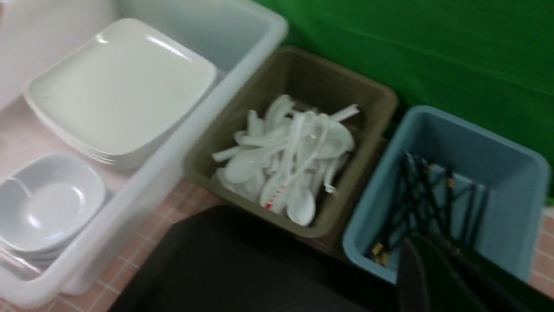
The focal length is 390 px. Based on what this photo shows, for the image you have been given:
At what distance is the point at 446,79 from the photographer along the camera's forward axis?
575 mm

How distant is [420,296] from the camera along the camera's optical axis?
0.09 m

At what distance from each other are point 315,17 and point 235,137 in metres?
0.22

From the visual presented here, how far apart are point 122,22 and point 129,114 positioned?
19.1 cm

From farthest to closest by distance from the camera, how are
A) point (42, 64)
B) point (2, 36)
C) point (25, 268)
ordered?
point (42, 64) > point (2, 36) > point (25, 268)

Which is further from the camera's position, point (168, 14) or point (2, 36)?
point (168, 14)

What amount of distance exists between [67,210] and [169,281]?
0.16 m

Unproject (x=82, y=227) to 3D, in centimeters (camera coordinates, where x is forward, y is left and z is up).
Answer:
(46.3, 23.9, -7.5)

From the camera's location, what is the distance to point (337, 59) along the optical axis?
25.39 inches

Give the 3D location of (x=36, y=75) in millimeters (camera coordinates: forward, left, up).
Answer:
(676, 426, 150)

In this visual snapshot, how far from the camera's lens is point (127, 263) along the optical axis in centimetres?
53.6

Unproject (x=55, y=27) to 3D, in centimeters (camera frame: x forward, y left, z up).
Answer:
(66.9, 39.0, 23.0)

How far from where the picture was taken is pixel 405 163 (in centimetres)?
65.3

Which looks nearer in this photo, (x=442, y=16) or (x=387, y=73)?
(x=442, y=16)

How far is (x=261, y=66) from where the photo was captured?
0.61m

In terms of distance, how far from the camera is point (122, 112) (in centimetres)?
62.1

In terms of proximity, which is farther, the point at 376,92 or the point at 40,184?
the point at 376,92

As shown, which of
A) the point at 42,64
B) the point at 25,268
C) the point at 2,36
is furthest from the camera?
the point at 42,64

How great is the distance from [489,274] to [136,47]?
0.71m

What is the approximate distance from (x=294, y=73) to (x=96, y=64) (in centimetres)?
33.3

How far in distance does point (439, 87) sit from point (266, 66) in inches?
10.42

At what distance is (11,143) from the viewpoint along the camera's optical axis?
2.011ft

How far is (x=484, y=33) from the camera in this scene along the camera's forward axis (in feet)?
1.62
